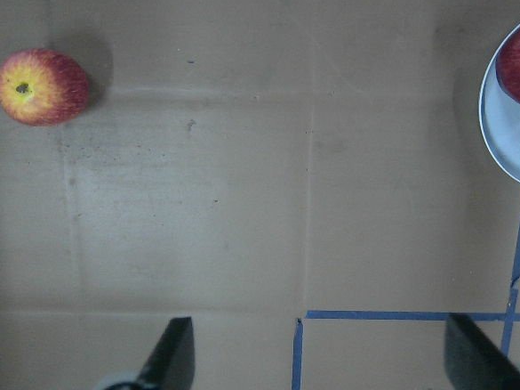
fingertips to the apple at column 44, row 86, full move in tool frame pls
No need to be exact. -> 22 cm to the left, then 11 cm up, then 20 cm forward
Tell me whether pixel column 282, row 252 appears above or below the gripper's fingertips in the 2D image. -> above
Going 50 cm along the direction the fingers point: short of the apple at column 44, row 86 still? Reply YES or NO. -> NO
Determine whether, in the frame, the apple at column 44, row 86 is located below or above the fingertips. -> above
